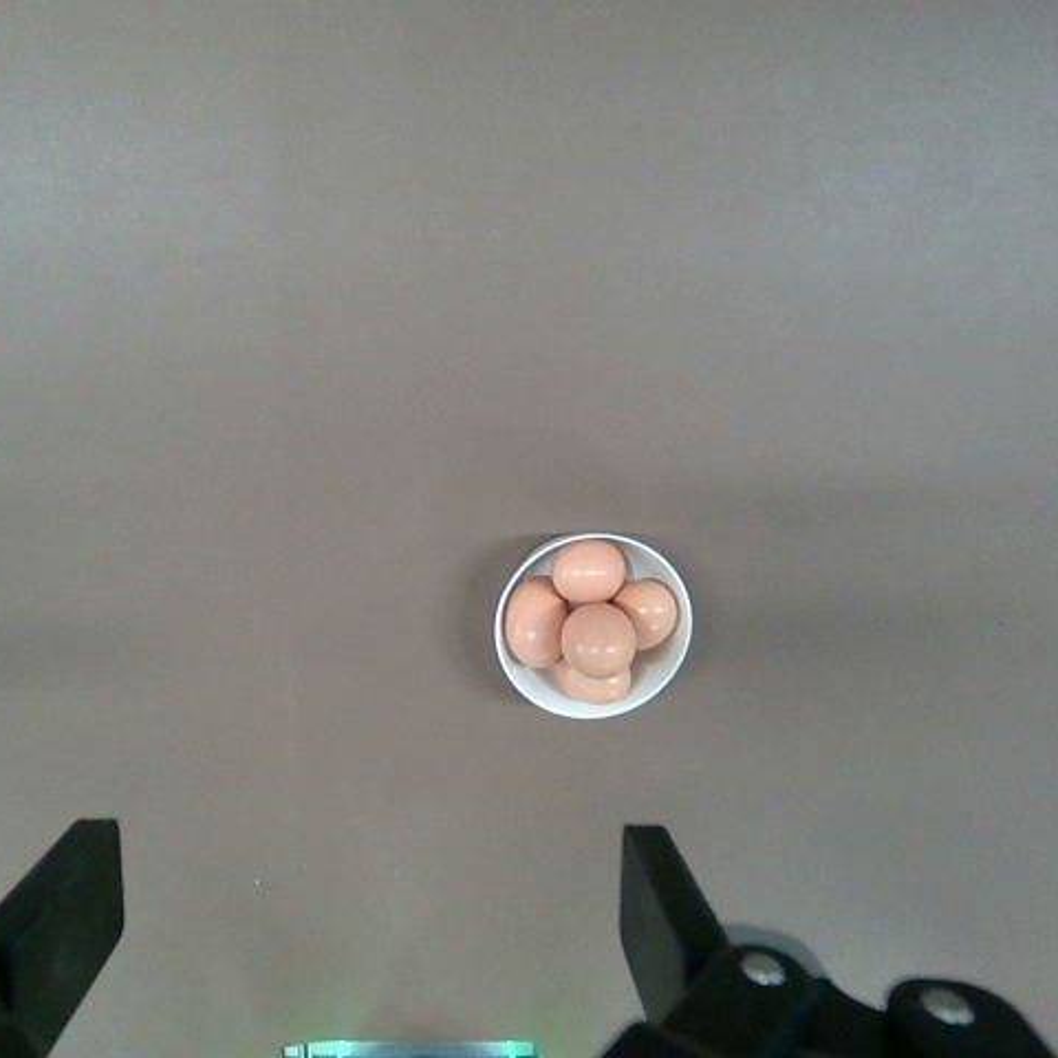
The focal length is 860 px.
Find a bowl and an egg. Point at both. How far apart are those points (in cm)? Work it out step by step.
Bowl: pixel (653, 671), depth ≈ 52.6 cm
Egg: pixel (598, 633), depth ≈ 49.7 cm
Difference in the image plane ≈ 4.8 cm
Depth difference = 52.6 − 49.7 = 2.9 cm
Total distance = √(difference in the image plane² + depth difference²) = √(4.8² + 2.9²) = 5.6 cm
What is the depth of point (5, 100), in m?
0.478
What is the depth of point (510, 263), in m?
0.500
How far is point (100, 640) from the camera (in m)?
0.562
